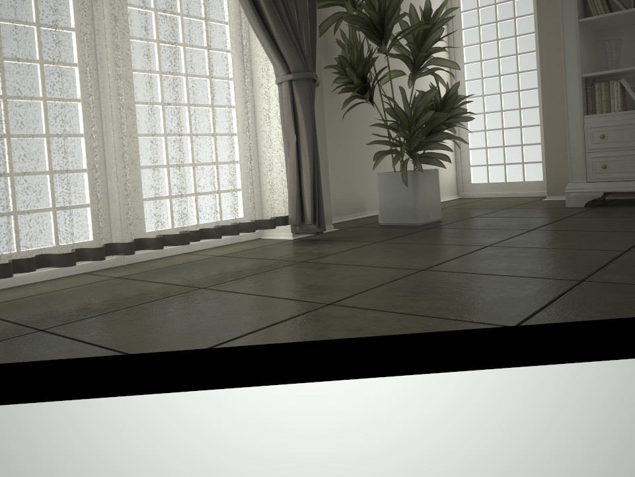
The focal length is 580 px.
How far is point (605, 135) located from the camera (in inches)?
160

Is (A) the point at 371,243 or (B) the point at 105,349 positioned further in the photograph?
(A) the point at 371,243

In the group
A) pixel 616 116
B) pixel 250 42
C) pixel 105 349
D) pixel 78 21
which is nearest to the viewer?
pixel 105 349

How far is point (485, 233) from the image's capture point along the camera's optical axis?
3.18m

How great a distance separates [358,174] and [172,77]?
214 cm

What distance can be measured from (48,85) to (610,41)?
373 centimetres

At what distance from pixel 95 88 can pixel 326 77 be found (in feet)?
6.86

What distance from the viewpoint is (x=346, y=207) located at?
4.48m

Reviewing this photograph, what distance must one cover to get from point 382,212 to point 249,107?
128 centimetres

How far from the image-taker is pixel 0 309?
210 centimetres

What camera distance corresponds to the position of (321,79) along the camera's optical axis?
3.74 m

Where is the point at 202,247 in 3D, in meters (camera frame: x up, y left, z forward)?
(-0.05, 0.66, 3.34)

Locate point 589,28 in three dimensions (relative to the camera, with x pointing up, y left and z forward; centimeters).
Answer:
(157, -204, 428)

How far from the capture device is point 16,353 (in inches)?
60.9

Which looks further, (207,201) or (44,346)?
(207,201)

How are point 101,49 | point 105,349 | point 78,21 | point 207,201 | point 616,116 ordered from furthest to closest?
point 616,116 → point 207,201 → point 101,49 → point 78,21 → point 105,349

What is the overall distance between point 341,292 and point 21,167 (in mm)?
1343

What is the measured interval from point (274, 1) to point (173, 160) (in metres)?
1.01

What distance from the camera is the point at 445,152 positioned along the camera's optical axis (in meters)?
5.69

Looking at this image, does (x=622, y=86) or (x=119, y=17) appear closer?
(x=119, y=17)

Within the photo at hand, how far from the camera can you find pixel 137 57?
2633mm

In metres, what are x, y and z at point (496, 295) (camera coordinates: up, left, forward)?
(-0.17, -0.55, 1.81)

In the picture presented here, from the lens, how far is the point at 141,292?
88.4 inches
